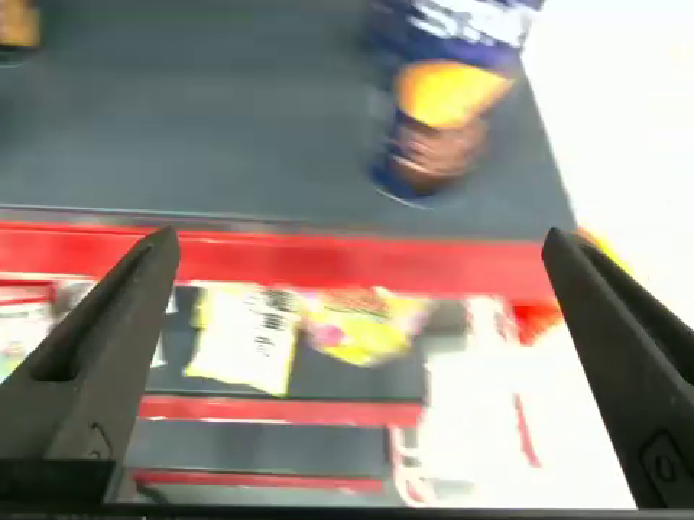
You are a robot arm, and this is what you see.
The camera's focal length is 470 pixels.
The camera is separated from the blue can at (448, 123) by 240 mm.
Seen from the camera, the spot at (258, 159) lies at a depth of 310 mm.
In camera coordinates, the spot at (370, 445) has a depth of 1006 mm.
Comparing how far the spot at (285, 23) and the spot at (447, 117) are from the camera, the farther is the spot at (285, 23).
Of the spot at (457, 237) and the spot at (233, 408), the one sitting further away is the spot at (233, 408).
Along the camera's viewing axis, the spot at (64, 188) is 287 mm out.
